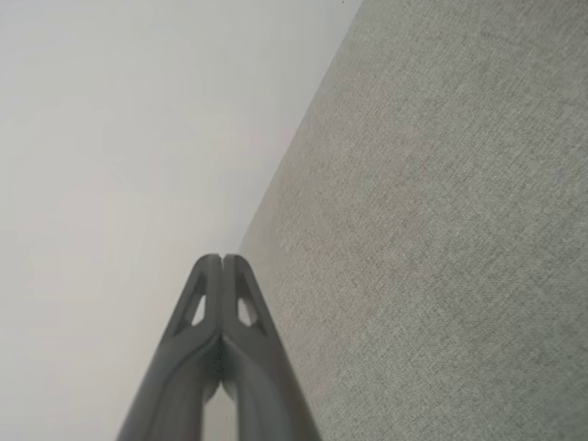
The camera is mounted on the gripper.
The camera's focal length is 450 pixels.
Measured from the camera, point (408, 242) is 220 millimeters away.
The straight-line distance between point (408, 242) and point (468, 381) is 65 millimeters.
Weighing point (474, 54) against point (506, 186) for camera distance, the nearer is point (506, 186).
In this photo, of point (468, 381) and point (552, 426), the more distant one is point (468, 381).
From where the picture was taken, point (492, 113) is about 196 millimeters away.
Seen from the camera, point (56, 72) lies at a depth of 435 millimeters.
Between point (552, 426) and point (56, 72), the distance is 490 millimeters.
